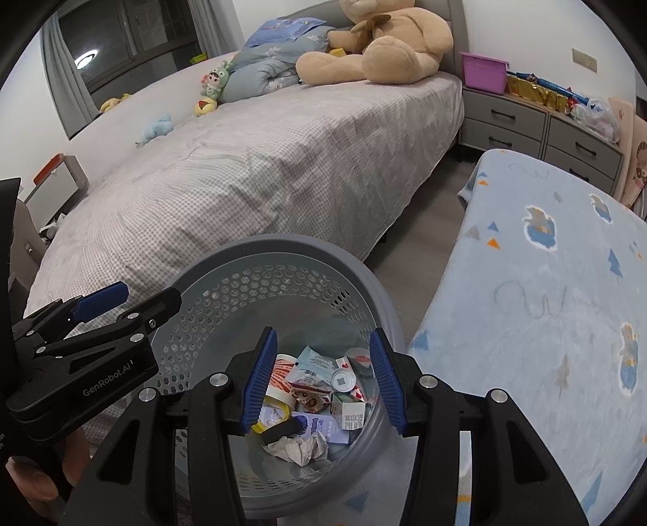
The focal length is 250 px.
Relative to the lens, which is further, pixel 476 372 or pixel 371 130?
pixel 371 130

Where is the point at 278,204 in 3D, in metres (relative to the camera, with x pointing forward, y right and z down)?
(0.393, -0.074, -0.108)

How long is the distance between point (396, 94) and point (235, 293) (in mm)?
672

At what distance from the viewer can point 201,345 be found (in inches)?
11.36

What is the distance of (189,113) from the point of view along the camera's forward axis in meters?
1.233

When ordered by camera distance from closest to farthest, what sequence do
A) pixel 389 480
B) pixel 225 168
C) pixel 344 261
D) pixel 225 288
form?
pixel 389 480, pixel 344 261, pixel 225 288, pixel 225 168

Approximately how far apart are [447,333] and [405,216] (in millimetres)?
825

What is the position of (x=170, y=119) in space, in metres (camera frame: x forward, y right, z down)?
(1.112, -0.958, -0.939)

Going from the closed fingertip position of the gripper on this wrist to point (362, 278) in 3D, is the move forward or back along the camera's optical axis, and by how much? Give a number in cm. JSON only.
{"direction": "forward", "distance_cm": 6.6}

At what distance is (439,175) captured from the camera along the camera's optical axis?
1.089 m

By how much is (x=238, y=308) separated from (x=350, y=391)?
20.9cm

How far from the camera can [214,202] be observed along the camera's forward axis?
322mm

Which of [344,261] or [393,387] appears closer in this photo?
[393,387]

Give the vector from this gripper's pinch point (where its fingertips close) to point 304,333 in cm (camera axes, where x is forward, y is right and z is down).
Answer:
(24.7, -3.2, 6.0)

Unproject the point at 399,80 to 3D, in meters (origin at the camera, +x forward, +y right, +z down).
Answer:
(0.628, 0.256, -0.642)

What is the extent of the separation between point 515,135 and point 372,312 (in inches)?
51.04

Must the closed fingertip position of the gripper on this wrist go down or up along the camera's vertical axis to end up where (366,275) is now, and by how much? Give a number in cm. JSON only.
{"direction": "up", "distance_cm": 3.3}

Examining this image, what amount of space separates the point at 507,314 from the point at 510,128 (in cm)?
122.2

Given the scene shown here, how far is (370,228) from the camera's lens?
66.1cm

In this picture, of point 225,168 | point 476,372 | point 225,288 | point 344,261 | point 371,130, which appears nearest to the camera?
point 476,372

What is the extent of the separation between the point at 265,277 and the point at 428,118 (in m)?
0.772

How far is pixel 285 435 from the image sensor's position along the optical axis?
0.297 metres

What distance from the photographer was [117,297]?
15.1 centimetres

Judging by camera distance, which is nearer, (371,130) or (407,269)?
(371,130)

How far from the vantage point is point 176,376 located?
0.240 meters

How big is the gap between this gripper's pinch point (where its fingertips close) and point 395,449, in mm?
98

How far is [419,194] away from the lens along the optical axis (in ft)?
3.314
